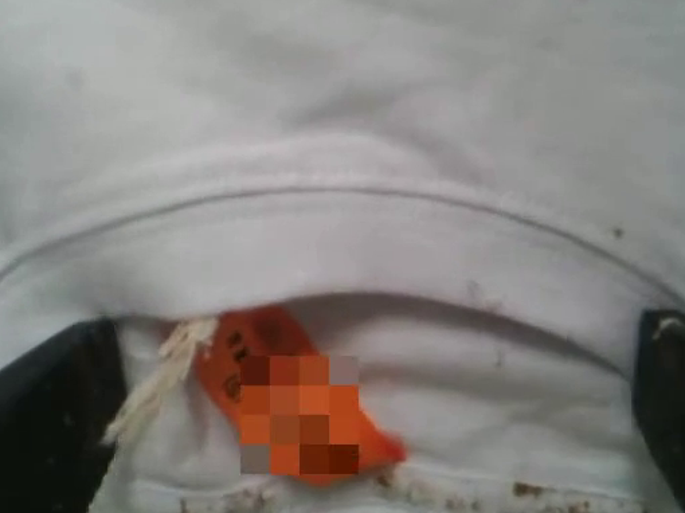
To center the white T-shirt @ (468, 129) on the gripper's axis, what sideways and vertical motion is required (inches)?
0.6 inches right, then 1.7 inches up.
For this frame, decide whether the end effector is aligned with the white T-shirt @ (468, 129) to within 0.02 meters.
No
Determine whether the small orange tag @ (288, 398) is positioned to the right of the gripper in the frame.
No
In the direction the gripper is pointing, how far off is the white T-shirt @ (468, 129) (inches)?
0.2 inches.
